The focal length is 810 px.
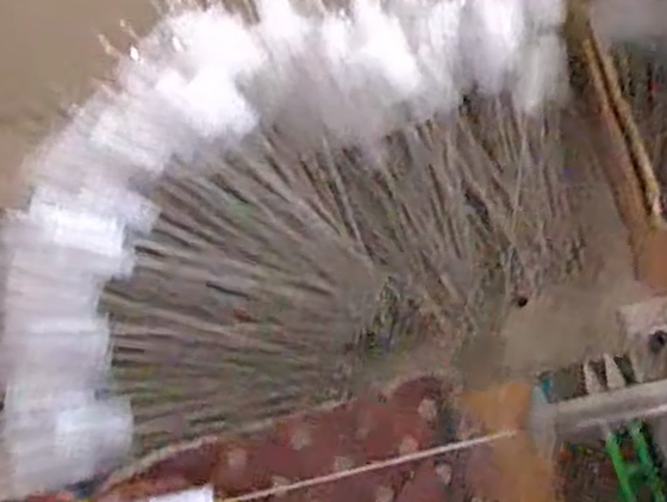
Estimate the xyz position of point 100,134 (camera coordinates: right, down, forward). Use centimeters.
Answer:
(-12.4, -6.2, 46.3)

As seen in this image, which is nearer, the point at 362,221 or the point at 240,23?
the point at 240,23

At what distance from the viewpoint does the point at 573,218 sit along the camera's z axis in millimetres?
556

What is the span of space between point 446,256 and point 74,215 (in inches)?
9.08

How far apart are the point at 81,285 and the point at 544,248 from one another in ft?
0.983

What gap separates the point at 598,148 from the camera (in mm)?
558

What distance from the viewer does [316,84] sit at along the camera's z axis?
19.80 inches

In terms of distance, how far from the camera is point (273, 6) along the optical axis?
0.483m

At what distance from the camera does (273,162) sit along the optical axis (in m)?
0.507

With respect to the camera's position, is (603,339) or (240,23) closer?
(240,23)

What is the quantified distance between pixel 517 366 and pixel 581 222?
0.367 ft

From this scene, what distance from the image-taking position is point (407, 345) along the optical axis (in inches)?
21.49

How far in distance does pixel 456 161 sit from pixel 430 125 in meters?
0.029

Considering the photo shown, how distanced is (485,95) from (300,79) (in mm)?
119

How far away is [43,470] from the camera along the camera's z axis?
48.2 centimetres

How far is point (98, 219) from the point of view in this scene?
1.527 feet

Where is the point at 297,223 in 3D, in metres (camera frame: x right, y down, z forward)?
(-0.022, -0.017, 0.523)

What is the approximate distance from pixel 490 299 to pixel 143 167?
0.238 meters

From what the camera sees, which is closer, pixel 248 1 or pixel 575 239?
pixel 248 1

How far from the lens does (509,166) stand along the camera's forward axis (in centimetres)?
53.1

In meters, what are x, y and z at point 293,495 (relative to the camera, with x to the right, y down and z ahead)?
(-0.023, 0.141, 0.464)
